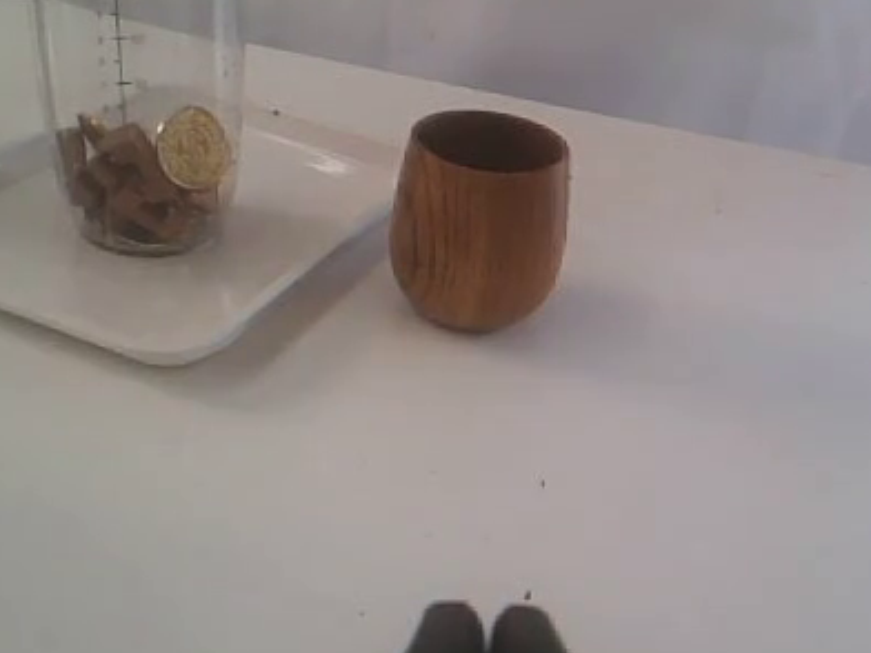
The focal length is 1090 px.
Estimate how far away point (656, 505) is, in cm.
39.1
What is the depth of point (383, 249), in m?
0.526
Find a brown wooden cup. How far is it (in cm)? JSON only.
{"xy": [478, 223], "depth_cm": 42.3}
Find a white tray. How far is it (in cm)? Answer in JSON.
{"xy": [14, 238], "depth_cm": 49.4}
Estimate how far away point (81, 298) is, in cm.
45.8
